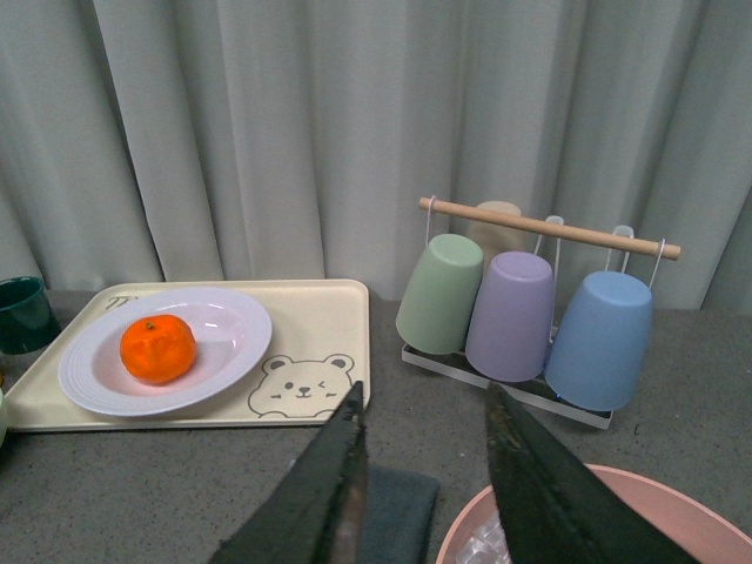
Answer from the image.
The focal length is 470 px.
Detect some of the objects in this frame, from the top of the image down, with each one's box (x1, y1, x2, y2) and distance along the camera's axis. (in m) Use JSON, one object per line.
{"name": "cup drying rack", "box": [402, 196, 682, 430], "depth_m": 0.482}
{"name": "beige cup", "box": [466, 201, 526, 271], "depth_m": 0.519}
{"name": "green cup", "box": [396, 234, 484, 355], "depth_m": 0.452}
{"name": "purple cup", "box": [465, 251, 555, 382], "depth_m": 0.416}
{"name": "blue cup", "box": [545, 271, 652, 411], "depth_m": 0.381}
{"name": "green cup", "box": [0, 276, 60, 355], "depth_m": 0.561}
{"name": "cream bear tray", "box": [6, 280, 370, 432], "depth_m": 0.567}
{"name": "white plate", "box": [59, 287, 271, 417], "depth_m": 0.586}
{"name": "orange fruit", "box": [120, 314, 197, 384], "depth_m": 0.479}
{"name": "pink bowl", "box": [437, 464, 752, 564], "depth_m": 0.274}
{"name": "dark gray cloth", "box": [357, 465, 439, 564], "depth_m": 0.366}

